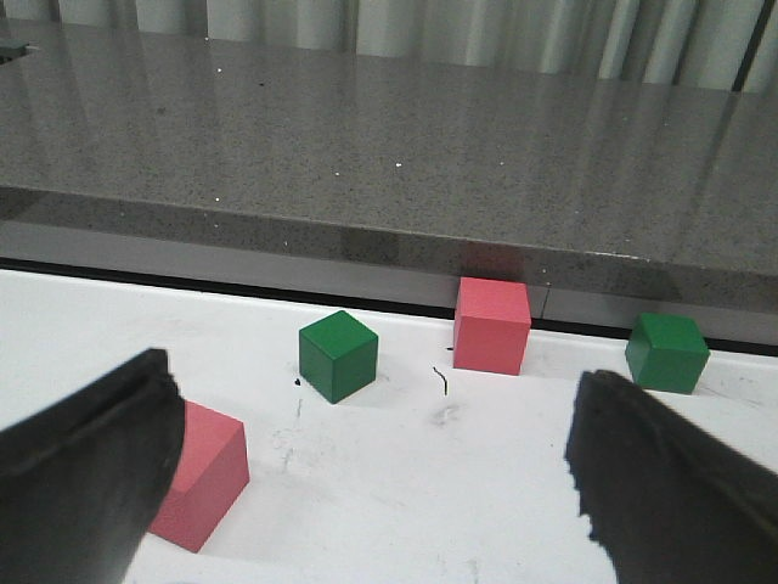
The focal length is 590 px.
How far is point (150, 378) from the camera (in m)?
0.091
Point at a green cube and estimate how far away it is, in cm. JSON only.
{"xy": [338, 347], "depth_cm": 47.8}
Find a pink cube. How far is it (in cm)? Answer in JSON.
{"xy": [492, 321], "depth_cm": 50.4}
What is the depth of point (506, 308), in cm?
51.7
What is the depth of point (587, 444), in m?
0.103
